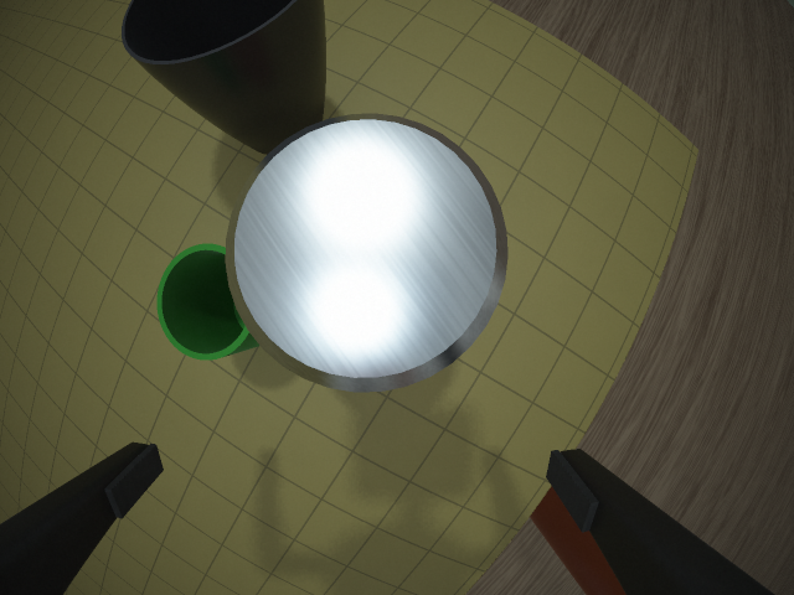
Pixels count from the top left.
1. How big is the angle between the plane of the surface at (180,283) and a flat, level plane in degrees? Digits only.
89
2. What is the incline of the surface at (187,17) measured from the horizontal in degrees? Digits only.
85
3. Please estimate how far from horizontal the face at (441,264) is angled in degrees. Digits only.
0
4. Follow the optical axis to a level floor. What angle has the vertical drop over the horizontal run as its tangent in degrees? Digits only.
87
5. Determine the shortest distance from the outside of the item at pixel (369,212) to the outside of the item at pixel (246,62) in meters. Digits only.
0.04
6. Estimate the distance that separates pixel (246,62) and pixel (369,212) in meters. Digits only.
0.08
